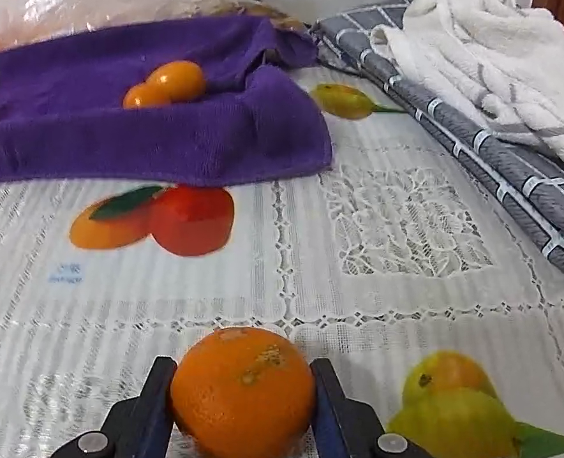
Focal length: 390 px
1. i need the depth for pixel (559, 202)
6.6in.
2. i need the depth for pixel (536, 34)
7.8in.
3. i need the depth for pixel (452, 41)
9.5in.
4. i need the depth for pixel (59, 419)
4.3in.
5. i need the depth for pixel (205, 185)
7.9in.
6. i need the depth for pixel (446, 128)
9.1in.
